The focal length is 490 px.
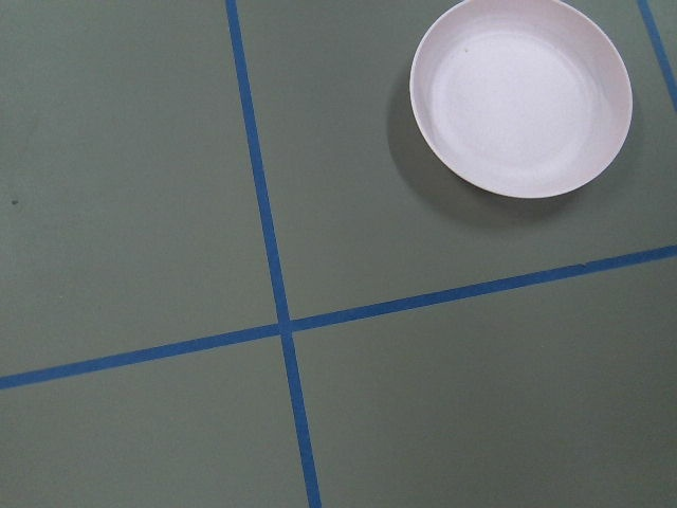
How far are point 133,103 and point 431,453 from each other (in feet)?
1.34

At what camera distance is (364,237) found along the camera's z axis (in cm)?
43.7

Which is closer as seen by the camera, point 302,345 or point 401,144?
point 302,345

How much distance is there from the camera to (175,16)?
1.550 ft

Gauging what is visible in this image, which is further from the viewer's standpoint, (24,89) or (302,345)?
(24,89)

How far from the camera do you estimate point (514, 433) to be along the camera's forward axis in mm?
409

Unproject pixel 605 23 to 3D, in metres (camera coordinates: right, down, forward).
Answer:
(0.263, -0.229, 0.481)

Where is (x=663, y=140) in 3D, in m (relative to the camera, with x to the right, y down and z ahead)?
(0.306, -0.109, 0.460)

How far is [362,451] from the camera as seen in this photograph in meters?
0.40

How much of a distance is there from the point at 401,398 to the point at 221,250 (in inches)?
7.89

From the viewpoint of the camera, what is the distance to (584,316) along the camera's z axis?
427mm

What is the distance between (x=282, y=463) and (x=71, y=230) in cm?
27.2

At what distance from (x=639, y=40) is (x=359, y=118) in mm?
289

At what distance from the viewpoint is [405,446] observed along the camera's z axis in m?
0.41

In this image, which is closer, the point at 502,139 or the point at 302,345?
the point at 302,345

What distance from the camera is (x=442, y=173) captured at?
0.45m

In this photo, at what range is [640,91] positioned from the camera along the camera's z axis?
469 millimetres

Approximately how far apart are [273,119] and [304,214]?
96 mm

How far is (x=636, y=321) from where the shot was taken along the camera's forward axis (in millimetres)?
428

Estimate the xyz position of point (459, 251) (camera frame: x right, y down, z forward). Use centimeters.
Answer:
(10.7, -0.4, 43.6)

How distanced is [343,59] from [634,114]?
281 mm
